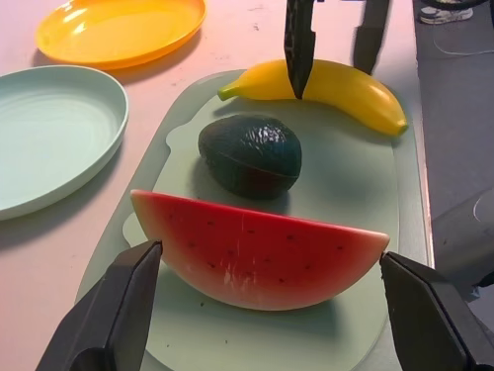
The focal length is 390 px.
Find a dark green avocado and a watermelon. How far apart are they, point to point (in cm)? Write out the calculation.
Dark green avocado: at (251, 152), depth ~ 25.4 cm
Watermelon: at (246, 257), depth ~ 19.1 cm
Difference across the image ~ 6.5 cm
Depth difference = 25.4 - 19.1 = 6.3 cm
Straight-line distance = sqrt(difference across the image**2 + depth difference**2) = sqrt(6.5**2 + 6.3**2) = 9.1 cm
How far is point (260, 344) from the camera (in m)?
0.214
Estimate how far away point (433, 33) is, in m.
1.798
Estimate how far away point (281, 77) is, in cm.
33.9
